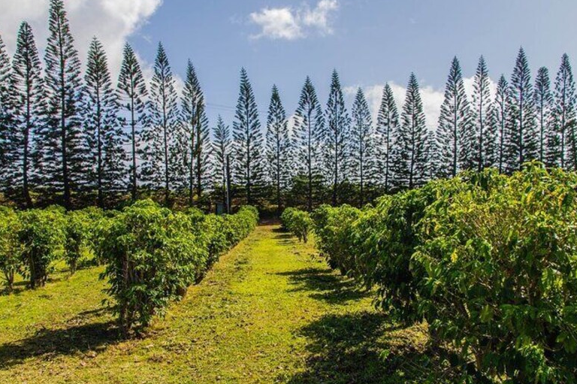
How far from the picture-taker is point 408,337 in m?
5.44

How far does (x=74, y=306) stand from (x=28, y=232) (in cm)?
207

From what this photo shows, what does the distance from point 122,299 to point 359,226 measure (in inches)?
150

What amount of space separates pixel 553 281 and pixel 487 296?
424 millimetres

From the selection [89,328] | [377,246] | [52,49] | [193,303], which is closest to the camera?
[377,246]

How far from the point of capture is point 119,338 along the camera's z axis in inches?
225

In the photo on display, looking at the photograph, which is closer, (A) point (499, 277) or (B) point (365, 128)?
(A) point (499, 277)

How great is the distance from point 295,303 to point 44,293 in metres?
5.65

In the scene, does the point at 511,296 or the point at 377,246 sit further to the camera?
the point at 377,246

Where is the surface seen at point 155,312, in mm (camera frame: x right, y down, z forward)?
(-2105, 1899, 6048)

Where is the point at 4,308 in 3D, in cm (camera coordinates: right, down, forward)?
(-547, 225, 741)

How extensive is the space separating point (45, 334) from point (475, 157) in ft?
148

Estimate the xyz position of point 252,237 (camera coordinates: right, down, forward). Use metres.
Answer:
(-2.41, 2.99, 25.37)

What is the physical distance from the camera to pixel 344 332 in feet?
18.9

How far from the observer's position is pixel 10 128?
33.0m

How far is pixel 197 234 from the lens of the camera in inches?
347

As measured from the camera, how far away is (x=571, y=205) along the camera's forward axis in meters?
2.11

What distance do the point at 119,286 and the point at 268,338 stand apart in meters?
2.30

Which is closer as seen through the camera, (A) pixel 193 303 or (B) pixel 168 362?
(B) pixel 168 362

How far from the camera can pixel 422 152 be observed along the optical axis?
1748 inches

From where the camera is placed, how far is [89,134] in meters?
36.3

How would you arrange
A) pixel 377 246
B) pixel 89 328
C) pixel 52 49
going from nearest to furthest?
pixel 377 246 → pixel 89 328 → pixel 52 49

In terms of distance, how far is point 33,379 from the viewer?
4.41 metres
